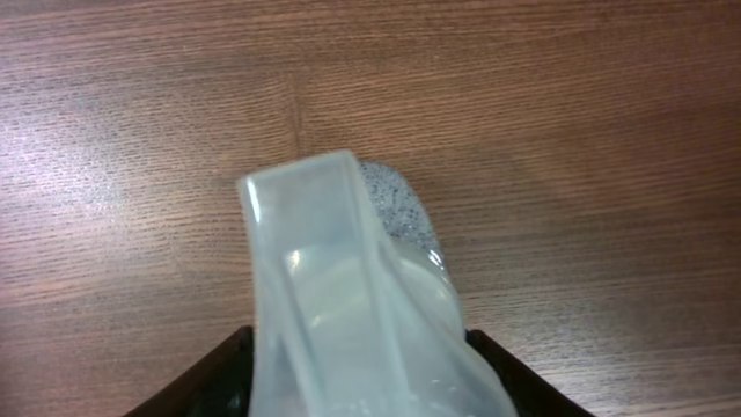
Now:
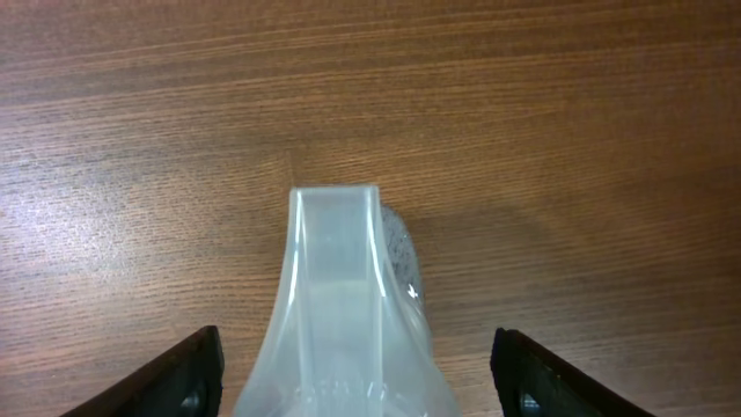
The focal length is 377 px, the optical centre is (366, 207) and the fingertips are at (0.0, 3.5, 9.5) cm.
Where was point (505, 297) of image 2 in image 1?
[519, 233]
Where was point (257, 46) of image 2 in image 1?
out of view
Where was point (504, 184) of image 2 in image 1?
[525, 112]
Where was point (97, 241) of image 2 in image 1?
[90, 171]
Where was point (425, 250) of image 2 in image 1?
[437, 183]
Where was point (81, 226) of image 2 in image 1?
[71, 155]
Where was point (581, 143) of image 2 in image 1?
[612, 66]
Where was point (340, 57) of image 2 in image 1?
out of view
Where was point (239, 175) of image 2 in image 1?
[237, 100]
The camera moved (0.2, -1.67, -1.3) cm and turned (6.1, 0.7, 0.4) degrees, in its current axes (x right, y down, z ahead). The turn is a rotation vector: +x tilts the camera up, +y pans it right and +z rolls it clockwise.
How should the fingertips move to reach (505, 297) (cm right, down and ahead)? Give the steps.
Match in image 1: (519, 233)
Lens distortion: small
With the camera's turn undone = (519, 233) rotated by (-6.1, -0.7, -0.4) degrees = (516, 272)
Disparity in y = 272 − 297 = -25 px
Pixels from centre = 272 − 207 = 65 px
Depth = (focal length × move down − pixels from centre × move ahead) / disparity = (377 × (-1.67) − 65 × (-1.3)) / (-25) = (-629.59 − (-84.5)) / (-25) = -545.09 / (-25) = 21.8 cm
Right of the camera = (x − centre x) × depth / focal length = (505 − 366) × 21.8 / 377 = 8.0 cm
Down from the camera = (y − centre y) × depth / focal length = (297 − 207) × 21.8 / 377 = 5.2 cm
Offset = (right, down, depth) − fingertips = (8.0, 5.2, 21.8) − (0.0, 3.5, 9.5) = (8.0, 1.7, 12.3) cm
Would the fingertips close on that exact spot? no
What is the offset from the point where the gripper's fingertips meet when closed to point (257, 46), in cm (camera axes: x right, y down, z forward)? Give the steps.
Match in image 1: out of view, so can't triangulate
Estimated depth ≈ 22.1 cm
Right of the camera = (x − centre x) × depth / focal length = (257 − 366) × 22.1 / 377 = -6.4 cm
Down from the camera = (y − centre y) × depth / focal length = (46 − 207) × 22.1 / 377 = -9.4 cm
Offset = (right, down, depth) − fingertips = (-6.4, -9.4, 22.1) − (0.0, 3.5, 9.5) = (-6.4, -12.9, 12.6) cm
Would the fingertips close on that exact spot? no
